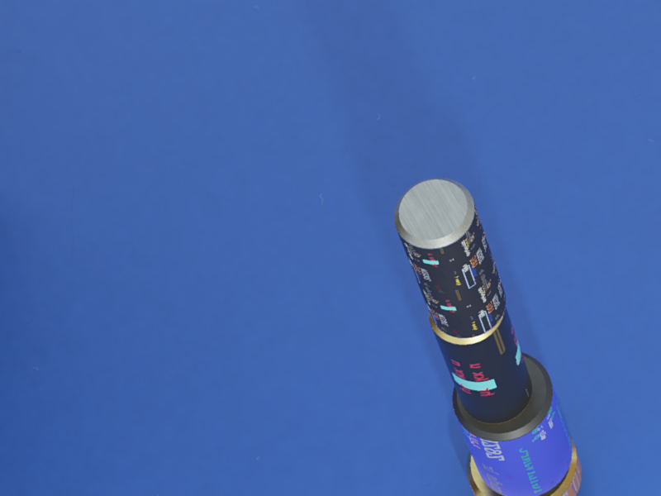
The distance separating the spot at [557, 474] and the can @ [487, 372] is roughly 18 cm.
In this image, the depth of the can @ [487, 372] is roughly 192 cm.
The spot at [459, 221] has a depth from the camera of 176 cm.
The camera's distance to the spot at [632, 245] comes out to 220 cm.
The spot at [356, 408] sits 219 cm from the camera.
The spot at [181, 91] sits 237 cm from the camera.
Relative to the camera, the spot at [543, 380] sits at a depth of 200 cm.
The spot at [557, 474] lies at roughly 206 cm from the camera.
